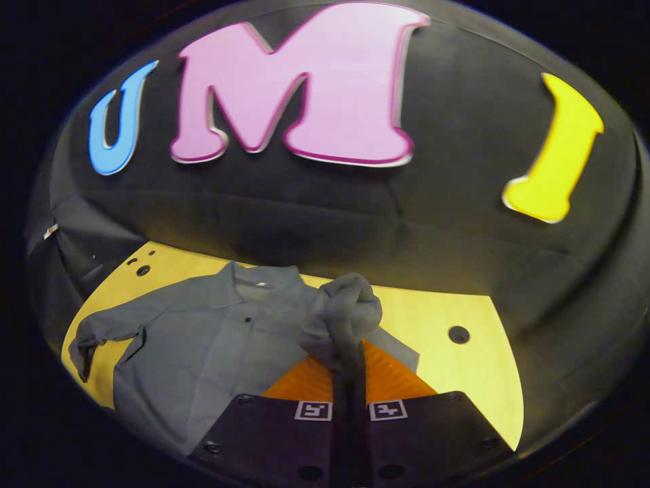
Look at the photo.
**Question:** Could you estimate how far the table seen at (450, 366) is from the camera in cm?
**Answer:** 29.0

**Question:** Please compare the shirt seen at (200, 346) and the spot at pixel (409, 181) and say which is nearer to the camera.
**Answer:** spot at pixel (409, 181)

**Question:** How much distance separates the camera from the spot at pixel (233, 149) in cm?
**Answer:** 26.4

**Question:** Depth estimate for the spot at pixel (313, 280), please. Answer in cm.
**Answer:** 49.1

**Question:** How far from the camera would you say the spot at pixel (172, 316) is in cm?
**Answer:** 36.9

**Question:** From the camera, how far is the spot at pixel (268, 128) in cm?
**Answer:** 23.2

